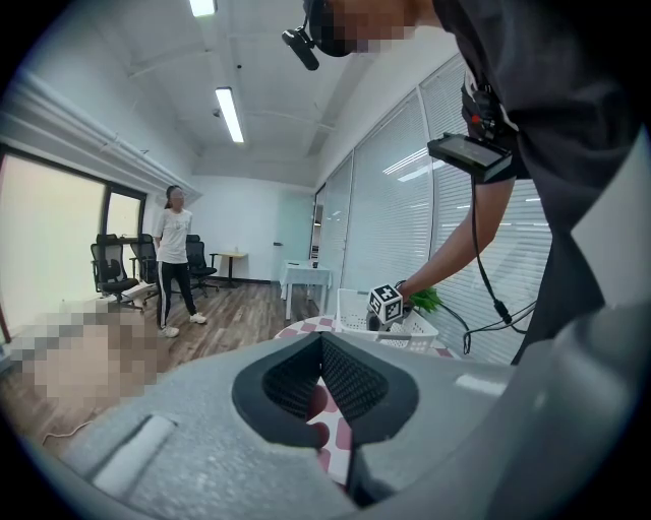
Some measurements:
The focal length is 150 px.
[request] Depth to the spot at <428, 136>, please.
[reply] Approximately 0.71 m.
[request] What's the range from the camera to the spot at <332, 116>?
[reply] Approximately 2.34 m.
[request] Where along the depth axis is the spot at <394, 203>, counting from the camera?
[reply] Approximately 1.07 m.
